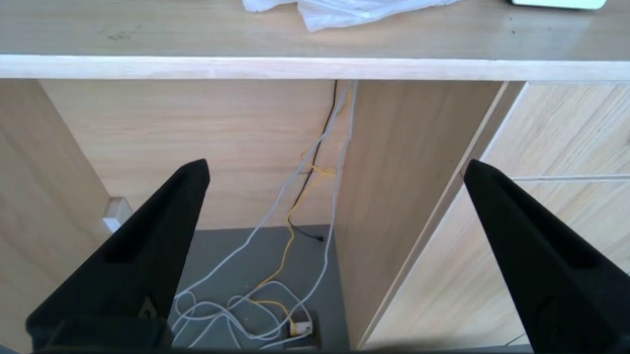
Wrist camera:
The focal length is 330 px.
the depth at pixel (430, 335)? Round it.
~79 centimetres

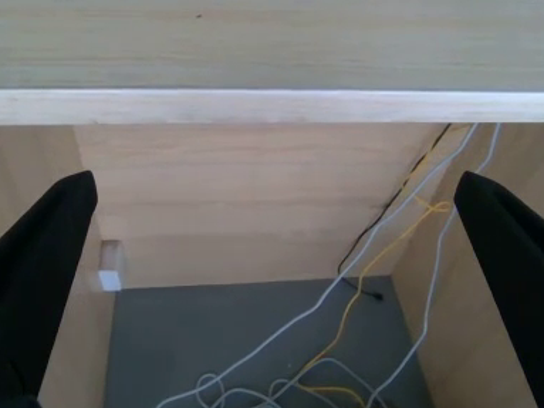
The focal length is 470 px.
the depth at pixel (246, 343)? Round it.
~109 centimetres

